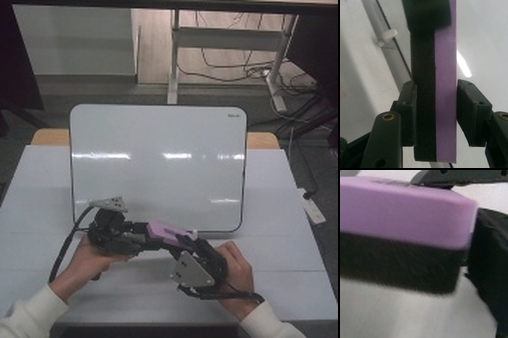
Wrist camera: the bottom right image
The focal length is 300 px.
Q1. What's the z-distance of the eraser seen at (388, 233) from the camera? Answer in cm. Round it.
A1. 10 cm.

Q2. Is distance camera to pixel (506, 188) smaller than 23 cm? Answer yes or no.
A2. No.

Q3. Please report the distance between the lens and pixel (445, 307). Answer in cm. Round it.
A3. 27 cm.

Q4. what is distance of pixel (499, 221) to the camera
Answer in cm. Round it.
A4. 11 cm.

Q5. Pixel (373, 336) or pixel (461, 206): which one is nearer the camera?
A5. Pixel (461, 206).

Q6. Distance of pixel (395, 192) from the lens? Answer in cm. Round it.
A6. 10 cm.

